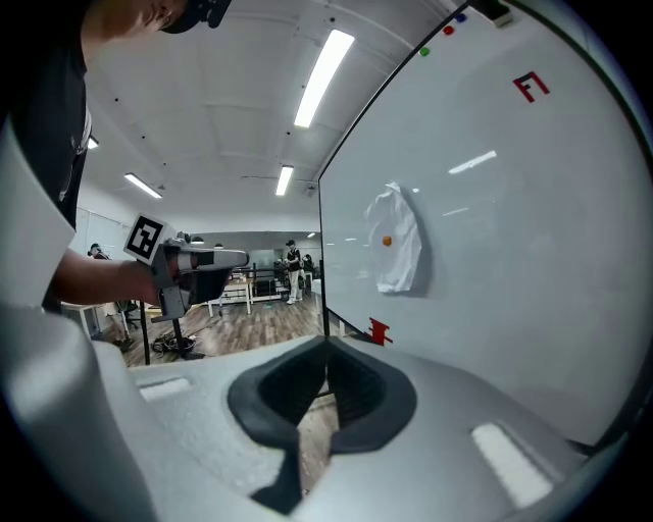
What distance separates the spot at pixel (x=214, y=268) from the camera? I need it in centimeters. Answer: around 20.9 cm
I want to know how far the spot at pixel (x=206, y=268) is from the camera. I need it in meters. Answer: around 0.204 m
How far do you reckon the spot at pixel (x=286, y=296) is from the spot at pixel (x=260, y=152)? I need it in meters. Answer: around 3.952 m
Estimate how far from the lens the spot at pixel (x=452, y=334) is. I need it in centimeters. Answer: around 25.2 cm
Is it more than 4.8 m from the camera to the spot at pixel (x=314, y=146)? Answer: no
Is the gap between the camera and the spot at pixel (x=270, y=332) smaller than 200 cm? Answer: no
